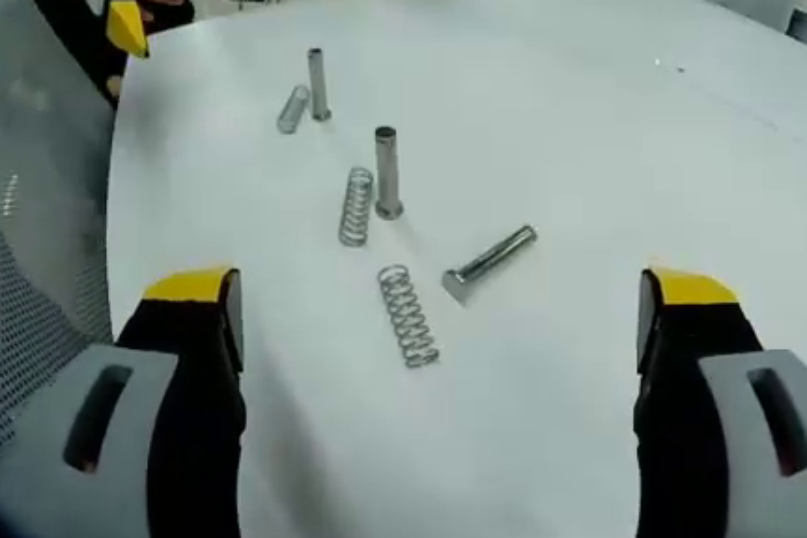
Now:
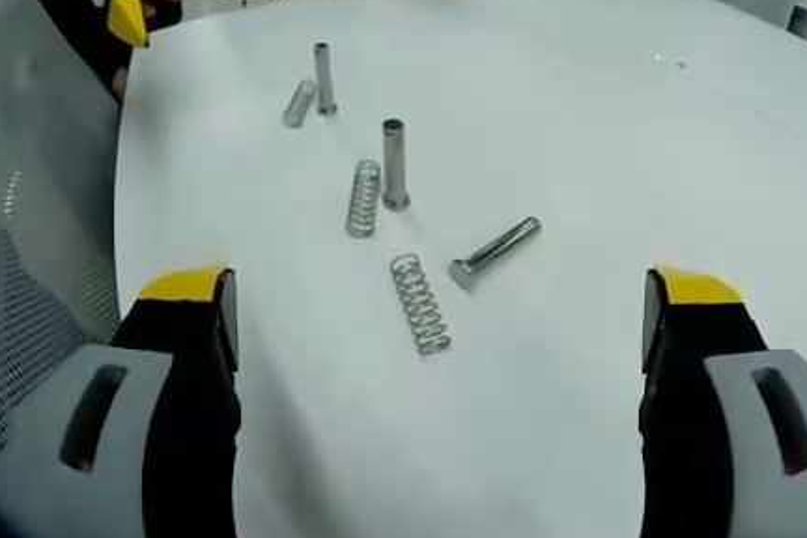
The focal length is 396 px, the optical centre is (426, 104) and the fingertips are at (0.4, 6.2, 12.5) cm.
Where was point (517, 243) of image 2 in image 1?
[513, 252]
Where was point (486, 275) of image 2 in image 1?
[481, 285]
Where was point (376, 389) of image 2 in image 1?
[364, 400]
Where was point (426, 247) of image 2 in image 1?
[419, 257]
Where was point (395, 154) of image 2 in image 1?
[387, 162]
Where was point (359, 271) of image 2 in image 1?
[351, 280]
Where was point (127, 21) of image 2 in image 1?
[126, 30]
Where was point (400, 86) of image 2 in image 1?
[396, 91]
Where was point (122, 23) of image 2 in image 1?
[121, 32]
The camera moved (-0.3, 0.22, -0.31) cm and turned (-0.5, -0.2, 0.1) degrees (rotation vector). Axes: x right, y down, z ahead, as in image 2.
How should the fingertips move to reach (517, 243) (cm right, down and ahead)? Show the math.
Same point in image 1: (513, 252)
Lens distortion: small
Corrected for the turn = (513, 252) rotated by (0.5, 0.2, -0.1) degrees = (514, 248)
Disparity in y = 248 - 243 = 5 px, too small to triangulate
Depth ~ 20.8 cm
Right of the camera ~ 5.0 cm
Down from the camera ~ 7.7 cm
From the fingertips = (right, down, depth) - fingertips = (5.0, 7.7, 20.8) - (0.4, 6.2, 12.5) = (4.6, 1.5, 8.3) cm
Between the fingers? no
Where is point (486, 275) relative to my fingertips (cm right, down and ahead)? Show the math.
Same point in image 1: (481, 285)
Lens distortion: small
Corrected for the turn = (481, 285) rotated by (0.5, 0.2, -0.1) degrees = (483, 281)
Disparity in y = 281 - 275 = 6 px, too small to triangulate
Depth ~ 19.0 cm
Right of the camera ~ 3.1 cm
Down from the camera ~ 8.8 cm
From the fingertips = (right, down, depth) - fingertips = (3.1, 8.8, 19.0) - (0.4, 6.2, 12.5) = (2.7, 2.6, 6.5) cm
Between the fingers? no
